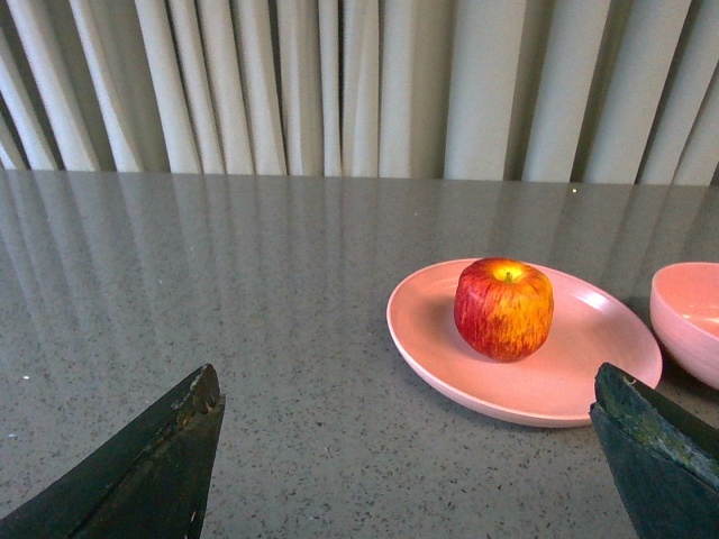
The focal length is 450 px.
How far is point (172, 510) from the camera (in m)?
0.079
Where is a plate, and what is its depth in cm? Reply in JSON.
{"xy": [562, 387], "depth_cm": 30.9}
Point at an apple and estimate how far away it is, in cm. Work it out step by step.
Pixel: (503, 309)
Edge pixels: (496, 360), (510, 260)
Size in pixels = sqrt((510 - 496)^2 + (360 - 260)^2) = 101 px
Physical size ≈ 7.3 cm
Depth = focal length * physical size / size in pixels = 450 * 7.3 / 101 = 32.5 cm
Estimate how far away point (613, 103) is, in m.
0.666
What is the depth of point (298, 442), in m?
0.268
